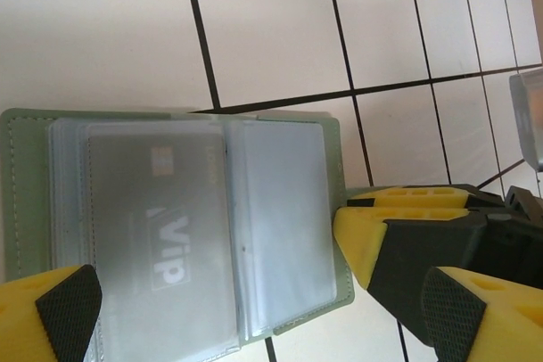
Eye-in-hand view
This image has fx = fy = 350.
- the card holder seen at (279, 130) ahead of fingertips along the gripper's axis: 9 cm
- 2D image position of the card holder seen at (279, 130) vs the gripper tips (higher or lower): higher
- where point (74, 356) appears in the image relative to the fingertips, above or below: below
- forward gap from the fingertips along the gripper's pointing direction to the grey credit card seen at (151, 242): 3 cm
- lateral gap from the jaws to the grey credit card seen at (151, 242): 4 cm left
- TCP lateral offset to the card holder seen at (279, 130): 1 cm right
